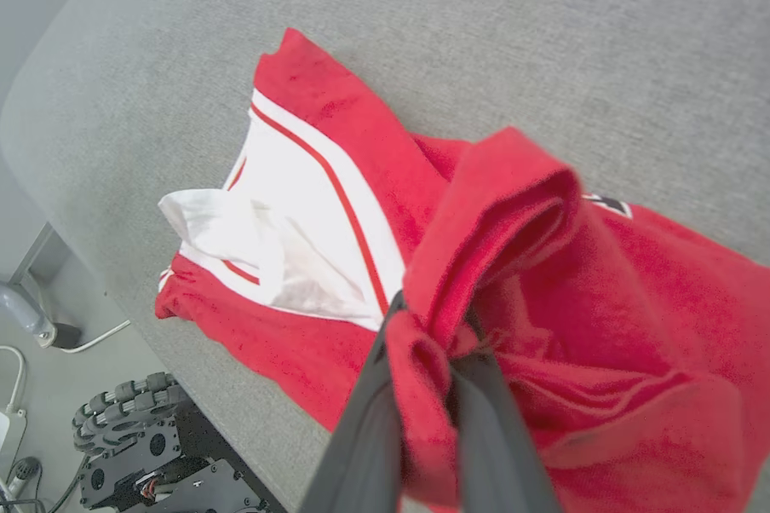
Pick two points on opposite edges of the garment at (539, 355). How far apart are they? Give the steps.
True span ≈ 27.1 cm
Edges: (213, 189), (760, 467)
Span in the image = √((760 − 213)² + (467 − 189)²) = 614 px
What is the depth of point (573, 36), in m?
0.20
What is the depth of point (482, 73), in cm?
21.3
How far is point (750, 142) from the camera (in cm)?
16.1
